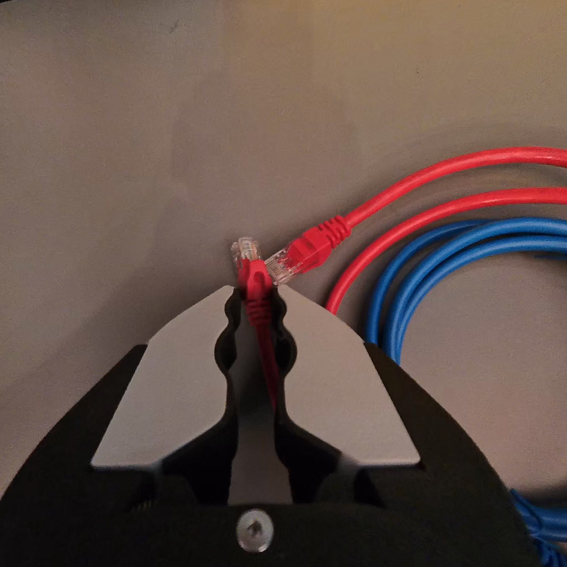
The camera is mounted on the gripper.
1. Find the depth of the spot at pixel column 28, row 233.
Approximately 16.8 cm
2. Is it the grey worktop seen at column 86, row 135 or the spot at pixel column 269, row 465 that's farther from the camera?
The grey worktop seen at column 86, row 135
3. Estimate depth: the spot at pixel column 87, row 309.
Approximately 15.4 cm
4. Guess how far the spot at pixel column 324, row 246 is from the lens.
Approximately 13.7 cm
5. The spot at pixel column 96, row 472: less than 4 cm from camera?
No
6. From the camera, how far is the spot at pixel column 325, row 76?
Approximately 17.6 cm
